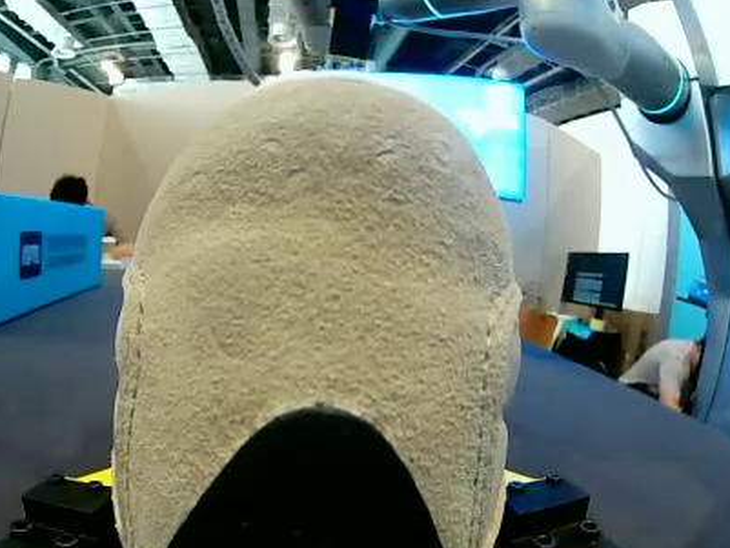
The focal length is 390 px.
Question: Is the spot at pixel 585,450 more in the foreground than the spot at pixel 146,192? Reply YES or NO.
Answer: YES

Question: The spot at pixel 139,77 and the spot at pixel 106,152: which is further from the camera?
Answer: the spot at pixel 139,77

Question: How much more remote from the camera is the spot at pixel 82,228 than the spot at pixel 417,228?
Answer: 42.9cm

Question: the depth at the spot at pixel 448,272?
Answer: 5.4cm

Question: Judging from the image, how far is the spot at pixel 146,192 from the spot at pixel 448,272?
Answer: 253.2cm

